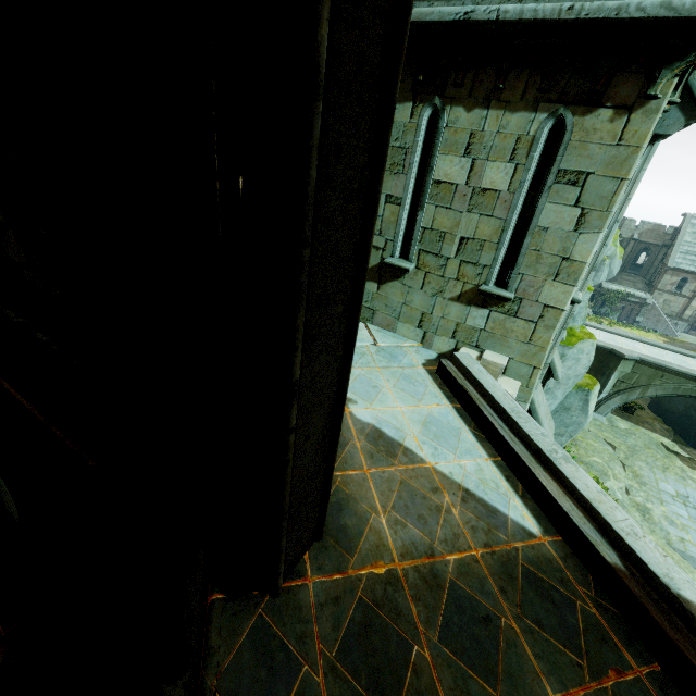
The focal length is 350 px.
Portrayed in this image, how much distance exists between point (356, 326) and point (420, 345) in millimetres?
4352

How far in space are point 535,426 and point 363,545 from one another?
2.41 m

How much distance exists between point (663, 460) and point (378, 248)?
2525 cm

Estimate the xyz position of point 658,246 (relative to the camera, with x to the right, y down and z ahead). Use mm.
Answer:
(41877, -13715, 46938)

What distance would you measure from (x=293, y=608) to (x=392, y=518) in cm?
109

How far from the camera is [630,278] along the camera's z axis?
48500 millimetres

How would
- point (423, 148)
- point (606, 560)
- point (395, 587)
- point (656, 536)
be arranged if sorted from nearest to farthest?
point (395, 587) < point (606, 560) < point (423, 148) < point (656, 536)

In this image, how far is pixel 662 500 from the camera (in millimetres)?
18141

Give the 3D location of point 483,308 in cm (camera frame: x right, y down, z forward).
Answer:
(210, -61, 539)

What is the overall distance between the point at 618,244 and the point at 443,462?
58394mm

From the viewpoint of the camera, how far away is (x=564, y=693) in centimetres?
222

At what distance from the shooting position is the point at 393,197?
18.1 feet

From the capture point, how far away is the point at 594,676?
231 centimetres

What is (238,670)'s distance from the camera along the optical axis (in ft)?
6.88

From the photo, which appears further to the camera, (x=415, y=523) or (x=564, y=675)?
(x=415, y=523)

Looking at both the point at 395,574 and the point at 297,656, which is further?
the point at 395,574

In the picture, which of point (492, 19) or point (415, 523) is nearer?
point (415, 523)

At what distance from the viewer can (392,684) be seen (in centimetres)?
214

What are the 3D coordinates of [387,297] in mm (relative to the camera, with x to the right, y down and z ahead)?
(704, -897, 6172)

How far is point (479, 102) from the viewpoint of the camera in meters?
4.49

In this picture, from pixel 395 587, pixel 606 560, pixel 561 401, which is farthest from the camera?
pixel 561 401

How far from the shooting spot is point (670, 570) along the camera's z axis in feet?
8.74

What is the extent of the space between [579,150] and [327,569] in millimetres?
5203
